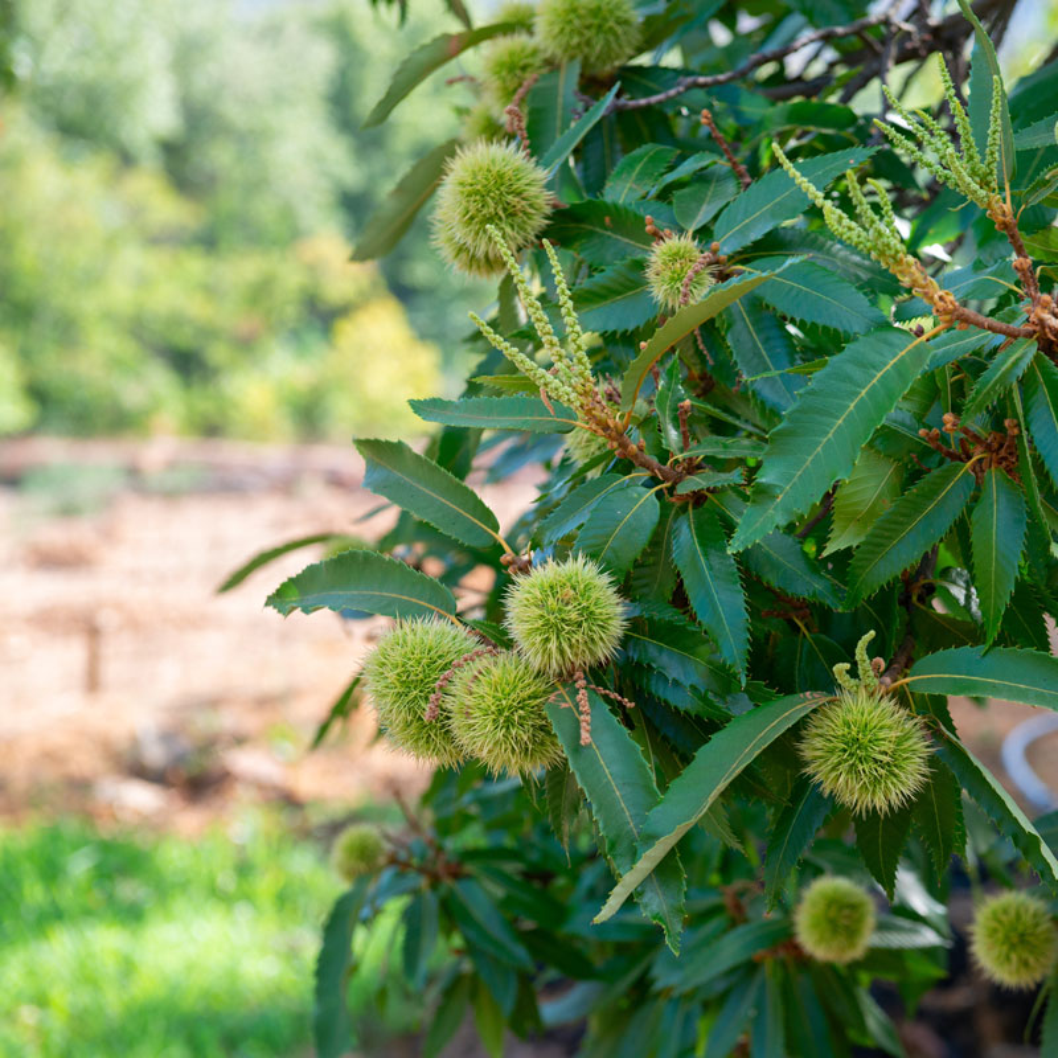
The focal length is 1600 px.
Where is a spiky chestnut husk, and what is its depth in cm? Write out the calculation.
Position in the image: (415, 684)
Edge pixels: (414, 755), (417, 619)
Apparent span = sqrt((417 - 414)^2 + (755 - 619)^2) = 136 px
Physical span ≈ 6.2 cm
Distance from the camera = focal length * physical span / apparent span = 1600 * 6.2 / 136 = 72.9 cm
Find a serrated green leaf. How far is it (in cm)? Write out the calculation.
Position in the image: (619, 799)
Edge pixels: (569, 688), (677, 950)
Apparent span = sqrt((677 - 569)^2 + (950 - 688)^2) = 283 px
Physical span ≈ 11.8 cm
Distance from the camera = focal length * physical span / apparent span = 1600 * 11.8 / 283 = 66.7 cm
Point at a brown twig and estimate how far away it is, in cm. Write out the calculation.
Position in the image: (726, 150)
Edge pixels: (702, 107), (749, 185)
Apparent span = sqrt((749 - 702)^2 + (185 - 107)^2) = 91 px
Physical span ≈ 4.9 cm
Distance from the camera = focal length * physical span / apparent span = 1600 * 4.9 / 91 = 86.2 cm
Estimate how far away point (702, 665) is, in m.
0.696
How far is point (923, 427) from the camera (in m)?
0.733
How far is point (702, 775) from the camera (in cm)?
65.9
